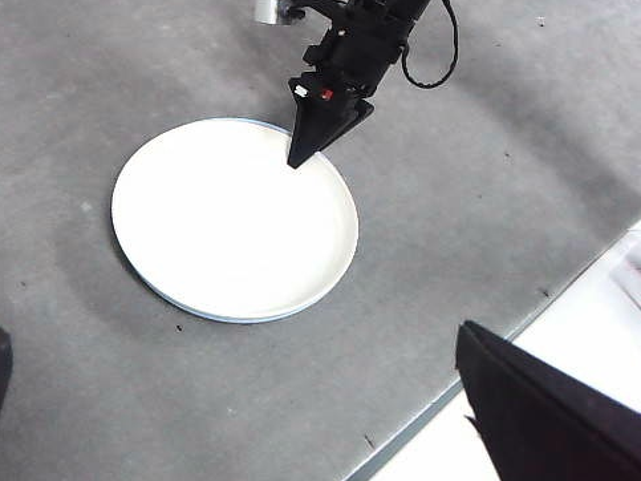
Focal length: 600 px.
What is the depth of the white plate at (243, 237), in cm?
49.7
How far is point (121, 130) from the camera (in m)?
0.57
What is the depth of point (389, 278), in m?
0.51
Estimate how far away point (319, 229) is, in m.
0.52
